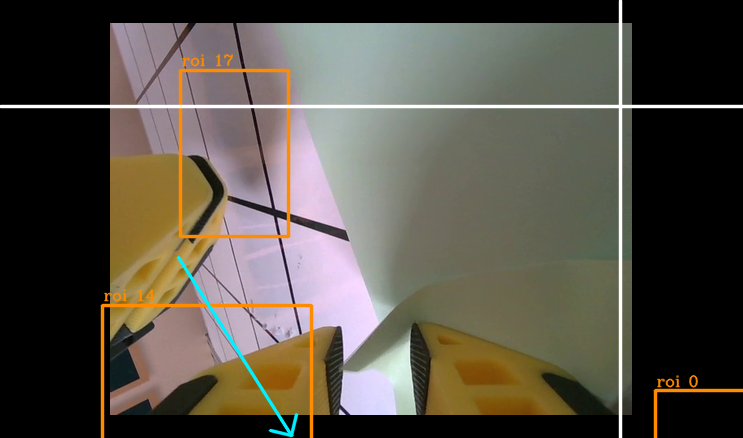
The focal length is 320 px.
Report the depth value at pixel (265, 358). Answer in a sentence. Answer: It's roughly 7.1 cm from the lens.
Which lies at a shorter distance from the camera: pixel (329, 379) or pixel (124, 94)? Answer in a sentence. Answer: Pixel (329, 379) is nearer.
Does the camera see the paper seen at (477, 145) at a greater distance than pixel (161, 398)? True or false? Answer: false
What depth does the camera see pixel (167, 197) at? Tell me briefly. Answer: 8.4 cm, roughly.
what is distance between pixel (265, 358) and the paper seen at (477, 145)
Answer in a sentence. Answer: I get 6.4 cm.
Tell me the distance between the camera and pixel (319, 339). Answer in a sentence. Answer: Its depth is about 7.9 cm.
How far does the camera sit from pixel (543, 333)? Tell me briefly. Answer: Somewhere near 6.6 cm.
